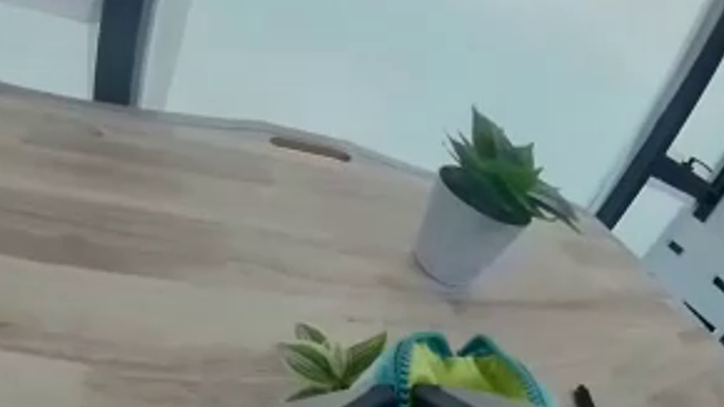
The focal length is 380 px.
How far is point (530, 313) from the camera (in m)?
0.409
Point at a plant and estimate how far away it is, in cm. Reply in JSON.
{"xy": [328, 365], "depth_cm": 17.7}
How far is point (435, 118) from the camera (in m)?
1.004
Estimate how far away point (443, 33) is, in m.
0.869
